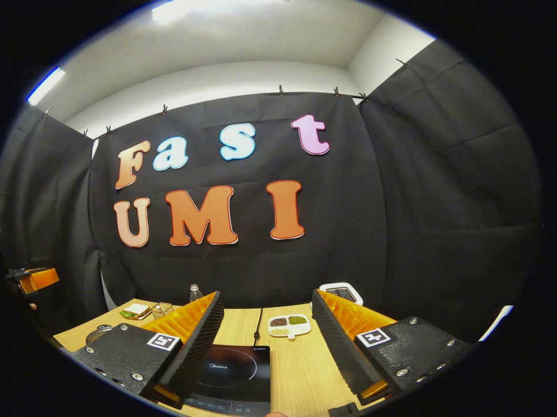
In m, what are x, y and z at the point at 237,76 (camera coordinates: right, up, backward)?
(-0.289, 1.168, -1.054)

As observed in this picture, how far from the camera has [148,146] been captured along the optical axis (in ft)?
2.855

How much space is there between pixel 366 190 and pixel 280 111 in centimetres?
70.5

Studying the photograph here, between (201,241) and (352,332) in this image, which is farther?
(201,241)

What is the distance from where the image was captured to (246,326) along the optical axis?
578mm

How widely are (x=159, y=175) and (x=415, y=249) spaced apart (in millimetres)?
1406

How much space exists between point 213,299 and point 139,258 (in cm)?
101.6

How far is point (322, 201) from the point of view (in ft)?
2.904

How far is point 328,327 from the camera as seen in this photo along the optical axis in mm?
96

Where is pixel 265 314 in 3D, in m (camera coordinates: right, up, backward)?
(-0.047, -0.520, -0.682)

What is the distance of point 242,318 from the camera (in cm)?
65.3

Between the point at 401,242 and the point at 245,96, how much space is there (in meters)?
1.325

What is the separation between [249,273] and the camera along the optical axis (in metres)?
0.825

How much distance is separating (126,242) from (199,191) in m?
0.590

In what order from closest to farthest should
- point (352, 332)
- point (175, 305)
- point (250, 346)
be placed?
point (352, 332), point (250, 346), point (175, 305)

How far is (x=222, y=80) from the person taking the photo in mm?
1039

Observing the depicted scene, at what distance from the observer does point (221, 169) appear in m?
0.887

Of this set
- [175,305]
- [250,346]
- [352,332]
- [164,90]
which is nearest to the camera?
[352,332]

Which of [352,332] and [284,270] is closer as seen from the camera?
[352,332]

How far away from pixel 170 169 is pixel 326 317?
3.383 feet

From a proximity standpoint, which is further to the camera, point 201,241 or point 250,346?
point 201,241

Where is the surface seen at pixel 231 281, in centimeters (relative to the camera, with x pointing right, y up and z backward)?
(-22.5, -40.5, -81.6)

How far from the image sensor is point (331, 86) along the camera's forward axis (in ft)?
3.550
